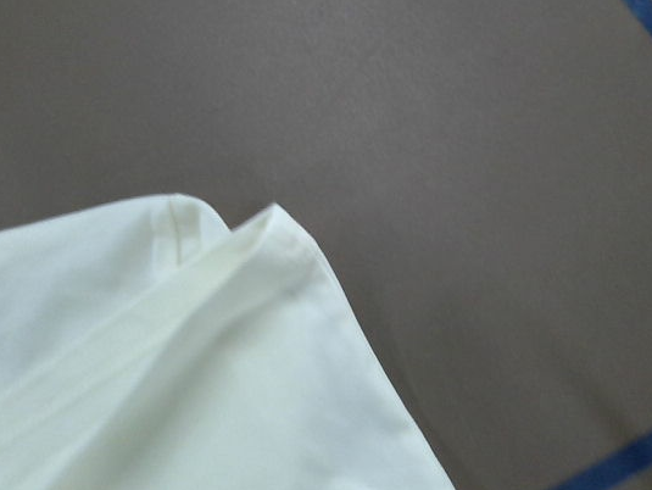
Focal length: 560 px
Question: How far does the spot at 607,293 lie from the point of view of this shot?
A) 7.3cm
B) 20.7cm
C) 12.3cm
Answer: B

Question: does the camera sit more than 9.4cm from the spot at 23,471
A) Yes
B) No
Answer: A

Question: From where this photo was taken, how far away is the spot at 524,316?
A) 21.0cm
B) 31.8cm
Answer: A

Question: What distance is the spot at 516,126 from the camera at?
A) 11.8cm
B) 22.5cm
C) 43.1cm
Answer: B

